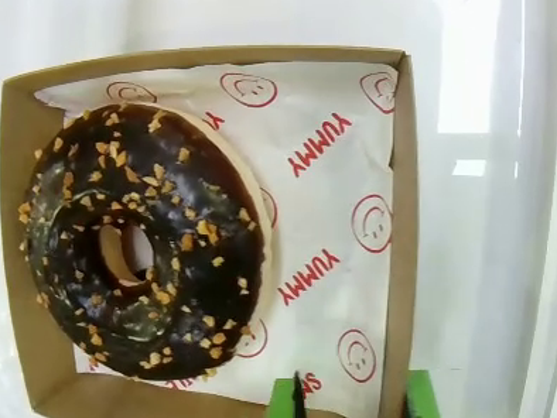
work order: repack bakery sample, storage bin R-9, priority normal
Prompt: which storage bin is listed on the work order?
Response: bin R-9

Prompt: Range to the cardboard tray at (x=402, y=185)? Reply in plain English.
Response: Around 14.9 cm.

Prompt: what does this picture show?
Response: a chocolate-glazed donut with orange-brown crumbs on top, sitting in a cardboard box lined with printed white paper.

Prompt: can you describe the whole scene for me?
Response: a dark glazed ring donut sprinkled with golden bits sits on the left side of a brown cardboard box. the box is lined with white paper printed with red smiley faces and the word yummy, and it rests on a shiny white surface. green-tipped gripper fingers show at the bottom edge.

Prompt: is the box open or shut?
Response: it's open.

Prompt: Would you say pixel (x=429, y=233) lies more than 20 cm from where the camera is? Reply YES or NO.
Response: NO

